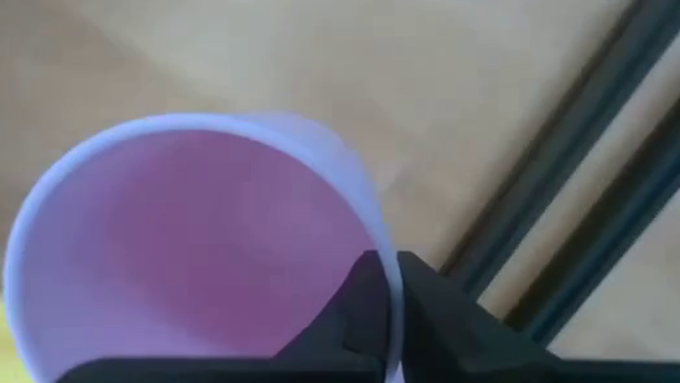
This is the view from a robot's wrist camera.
Measured from the camera, point (70, 13) is 0.214 metres away.
The distance between the camera and point (197, 338) comes out to 0.137 metres.
The z-distance from the camera to point (617, 156) is 0.240 metres.
Point (205, 299) and point (628, 61) differ in depth, and the closer of them is point (205, 299).
The camera is separated from point (610, 226) by 0.240 metres.
The camera sees point (78, 278) at a depth of 0.111 metres.
As the crow flies, point (610, 226) to point (628, 61) is 0.093 metres.
